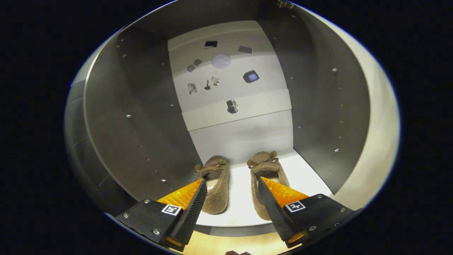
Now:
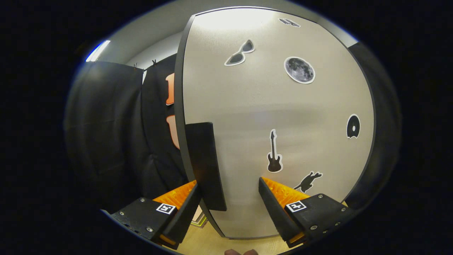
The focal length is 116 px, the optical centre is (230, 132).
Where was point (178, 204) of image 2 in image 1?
on the gripper
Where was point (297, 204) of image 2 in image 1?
on the gripper
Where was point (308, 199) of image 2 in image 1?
on the gripper
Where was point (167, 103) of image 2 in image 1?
hidden
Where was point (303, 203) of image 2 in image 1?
on the gripper
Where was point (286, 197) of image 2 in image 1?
on the gripper
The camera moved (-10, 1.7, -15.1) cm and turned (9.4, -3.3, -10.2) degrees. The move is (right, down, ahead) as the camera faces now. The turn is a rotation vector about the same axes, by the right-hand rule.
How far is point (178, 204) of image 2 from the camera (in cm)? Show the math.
Same point in image 1: it moves with the camera, so can't triangulate
Depth ≈ 7.9 cm
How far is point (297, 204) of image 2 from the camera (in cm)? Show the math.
Same point in image 1: it moves with the camera, so can't triangulate
Depth ≈ 6.5 cm
